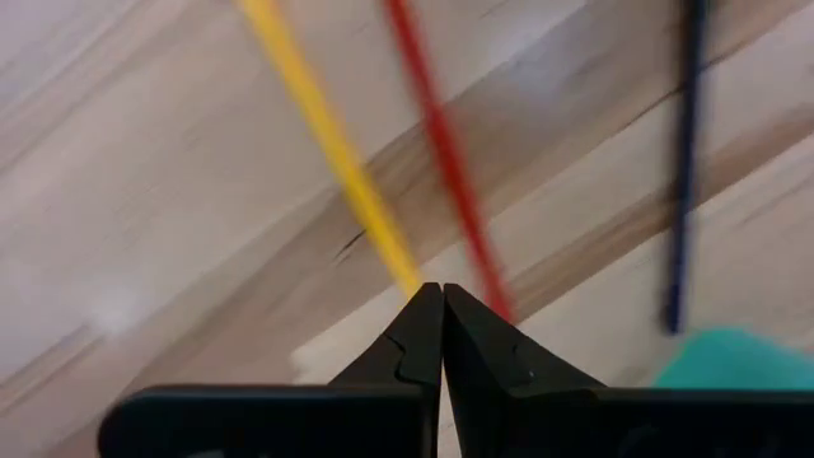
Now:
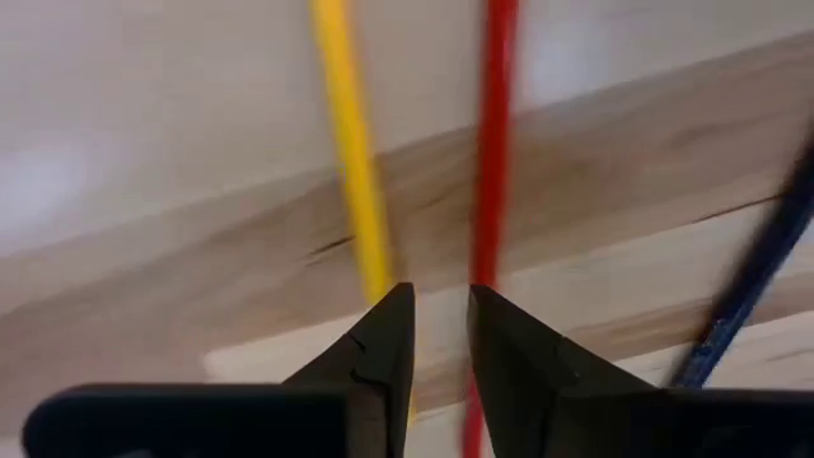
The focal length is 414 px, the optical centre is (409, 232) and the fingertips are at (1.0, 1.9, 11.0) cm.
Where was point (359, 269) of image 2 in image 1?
[378, 252]
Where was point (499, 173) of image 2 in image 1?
[450, 148]
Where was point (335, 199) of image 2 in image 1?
[343, 205]
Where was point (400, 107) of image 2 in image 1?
[365, 126]
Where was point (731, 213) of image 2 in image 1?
[644, 115]
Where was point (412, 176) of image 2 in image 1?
[391, 171]
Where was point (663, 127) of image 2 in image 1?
[556, 74]
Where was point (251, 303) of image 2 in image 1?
[311, 302]
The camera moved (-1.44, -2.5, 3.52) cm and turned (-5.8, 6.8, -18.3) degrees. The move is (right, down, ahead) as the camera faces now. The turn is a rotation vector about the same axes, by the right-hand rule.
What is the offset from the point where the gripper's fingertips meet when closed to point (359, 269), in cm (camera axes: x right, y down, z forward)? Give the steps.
Match in image 1: (378, 252)
Lens distortion: small
Without the rotation = (378, 252) rotated by (5.8, -6.8, 18.3) degrees = (331, 192)
Disparity in y = 192 - 269 = -77 px
Pixels from centre = 192 - 232 = -40 px
Depth = (focal length · move down - pixels from centre · move ahead) / disparity = (414 · (-2.5) - (-40) · 3.52) / (-77) = (-1035 - (-140.8)) / (-77) = -894.2 / (-77) = 11.6 cm
Right of the camera = (x - centre x) · depth / focal length = (359 - 409) · 11.6 / 414 = -1.4 cm
Down from the camera = (y - centre y) · depth / focal length = (269 - 232) · 11.6 / 414 = 1.0 cm
From the fingertips = (right, down, depth) - fingertips = (-1.4, 1.0, 11.6) - (1.0, 1.9, 11.0) = (-2.4, -0.9, 0.6) cm
Between the fingers? maybe
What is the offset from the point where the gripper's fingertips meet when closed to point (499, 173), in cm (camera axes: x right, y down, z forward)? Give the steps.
Match in image 1: (450, 148)
Lens distortion: small
Without the rotation = (450, 148) rotated by (5.8, -6.8, 18.3) degrees = (433, 115)
Disparity in x = 433 - 499 = -66 px
Pixels from centre = 433 - 409 = 24 px
Depth = (focal length · move right - pixels from centre · move ahead) / disparity = (414 · (-1.44) - 24 · 3.52) / (-66) = (-596.16 - 84.48) / (-66) = -680.64 / (-66) = 10.3 cm
Right of the camera = (x - centre x) · depth / focal length = (499 - 409) · 10.3 / 414 = 2.2 cm
Down from the camera = (y - centre y) · depth / focal length = (173 - 232) · 10.3 / 414 = -1.5 cm
From the fingertips = (right, down, depth) - fingertips = (2.2, -1.5, 10.3) - (1.0, 1.9, 11.0) = (1.2, -3.4, -0.7) cm
Between the fingers? no
